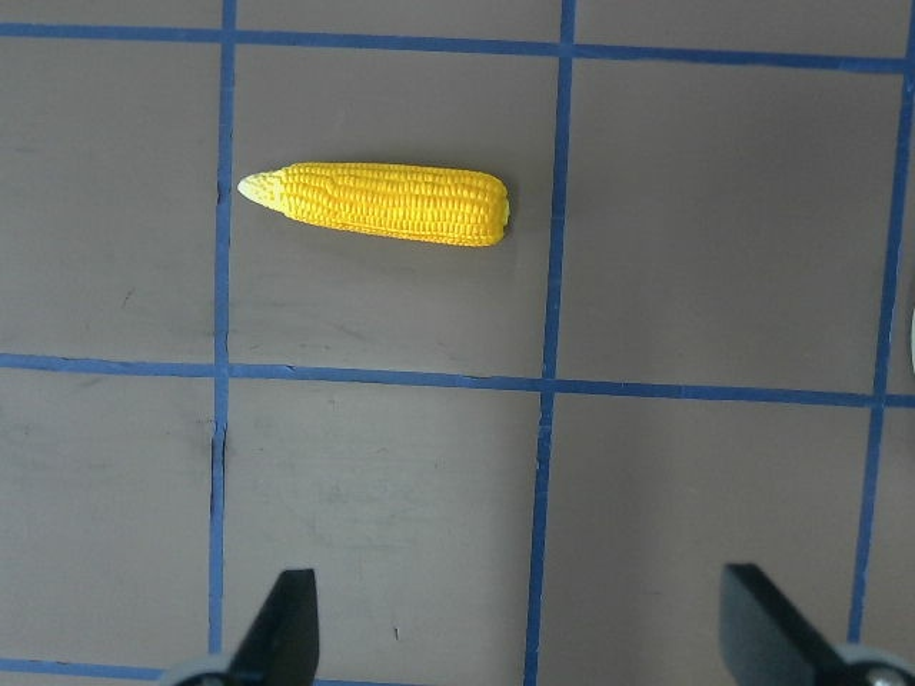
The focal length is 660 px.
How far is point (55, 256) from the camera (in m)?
0.483
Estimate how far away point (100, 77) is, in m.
0.473
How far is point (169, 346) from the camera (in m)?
0.486
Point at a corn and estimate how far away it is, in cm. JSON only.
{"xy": [379, 203], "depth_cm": 43.1}
